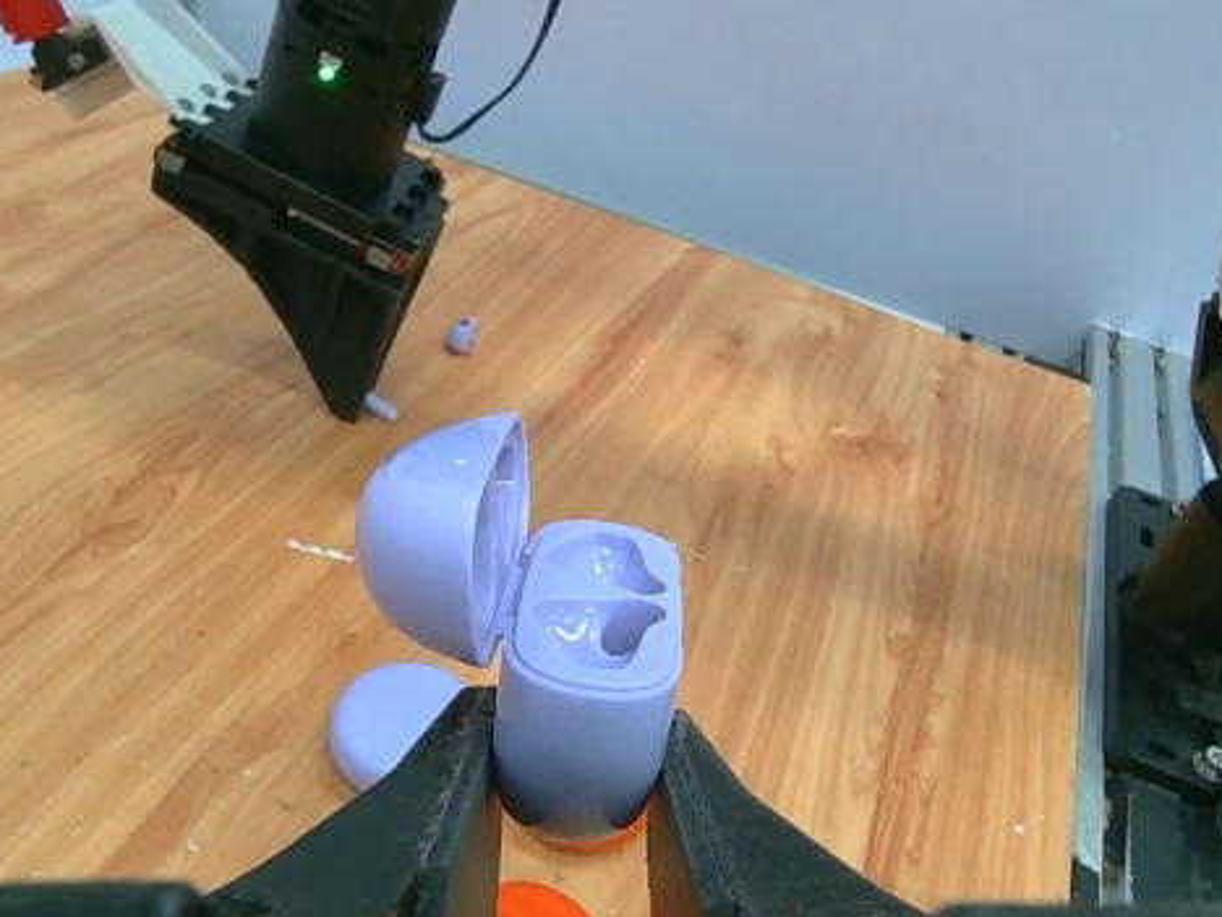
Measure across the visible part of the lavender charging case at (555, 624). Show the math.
True size: about 4.6 cm
Edge pixels: (435, 434), (655, 781)
Size in the image = sqrt((655 - 435)^2 + (781 - 434)^2) = 411 px
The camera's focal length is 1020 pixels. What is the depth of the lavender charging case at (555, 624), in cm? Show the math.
Depth = focal length * true size / size in the image = 1020 * 4.6 / 411 = 11.4 cm
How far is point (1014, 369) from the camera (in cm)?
61.4
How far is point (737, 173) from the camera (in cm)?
71.5
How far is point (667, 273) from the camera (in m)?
0.619
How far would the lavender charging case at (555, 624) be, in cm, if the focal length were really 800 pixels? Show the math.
Depth = focal length * true size / size in the image = 800 * 4.6 / 411 = 9.0 cm
